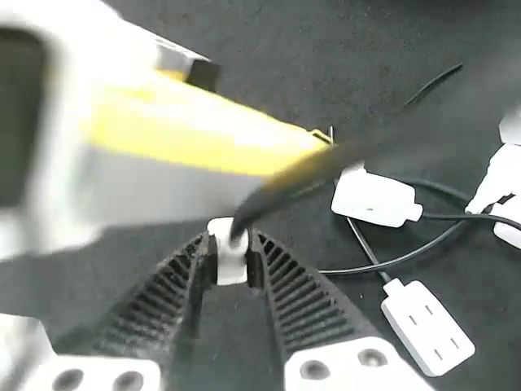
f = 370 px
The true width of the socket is 1.3 inches.
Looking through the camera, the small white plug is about 5.0 inches away.
